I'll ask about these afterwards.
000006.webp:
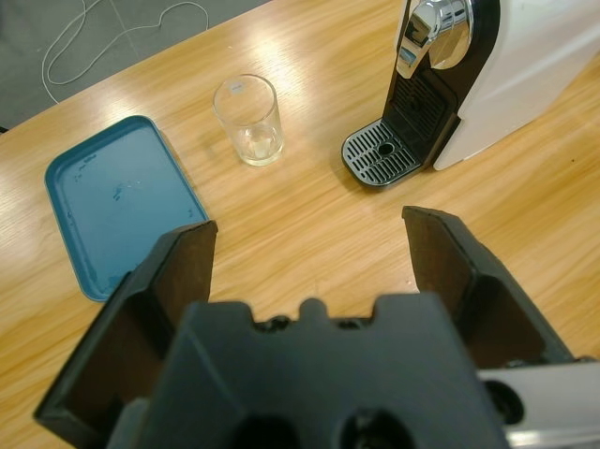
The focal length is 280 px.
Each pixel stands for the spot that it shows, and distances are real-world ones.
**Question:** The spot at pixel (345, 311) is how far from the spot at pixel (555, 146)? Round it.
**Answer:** About 14 inches.

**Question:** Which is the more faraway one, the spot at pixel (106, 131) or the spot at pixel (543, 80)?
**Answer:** The spot at pixel (106, 131) is deeper.

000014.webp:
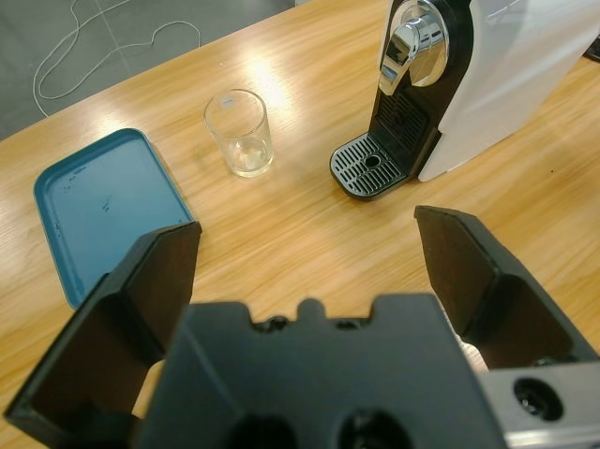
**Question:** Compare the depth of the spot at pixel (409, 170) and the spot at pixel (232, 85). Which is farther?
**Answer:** I think the spot at pixel (232, 85).

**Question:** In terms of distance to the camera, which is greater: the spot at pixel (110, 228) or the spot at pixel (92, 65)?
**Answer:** The spot at pixel (92, 65), I'd say.

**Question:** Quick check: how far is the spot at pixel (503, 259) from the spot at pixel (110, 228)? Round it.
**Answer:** It comes to 17 inches.

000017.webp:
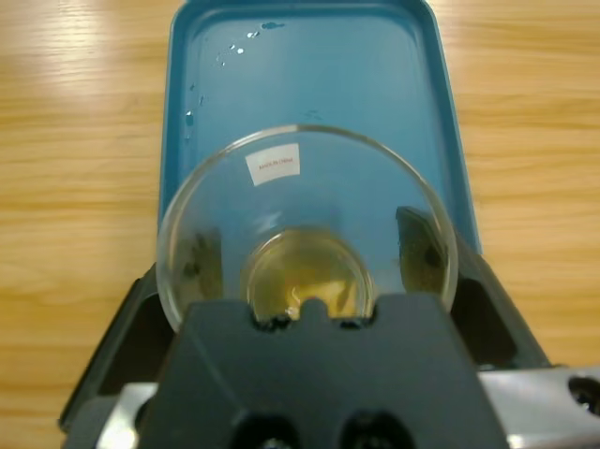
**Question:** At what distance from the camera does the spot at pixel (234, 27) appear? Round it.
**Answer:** The camera is 7 inches from the spot at pixel (234, 27).

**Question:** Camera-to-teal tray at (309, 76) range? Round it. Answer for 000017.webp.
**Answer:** 7 inches from the camera.

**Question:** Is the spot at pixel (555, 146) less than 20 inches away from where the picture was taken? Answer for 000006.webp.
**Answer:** yes

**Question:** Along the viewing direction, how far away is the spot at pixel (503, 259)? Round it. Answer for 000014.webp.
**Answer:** Roughly 3 inches from the viewpoint.

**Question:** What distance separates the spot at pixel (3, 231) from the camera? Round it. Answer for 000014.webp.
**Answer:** Estimated at 15 inches.

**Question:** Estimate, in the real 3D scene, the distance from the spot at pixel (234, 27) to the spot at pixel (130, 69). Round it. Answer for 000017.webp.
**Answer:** ~3 inches

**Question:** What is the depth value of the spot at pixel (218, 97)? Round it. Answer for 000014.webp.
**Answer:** Maybe 13 inches.

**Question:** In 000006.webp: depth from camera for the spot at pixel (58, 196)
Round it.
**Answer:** It's about 15 inches away.

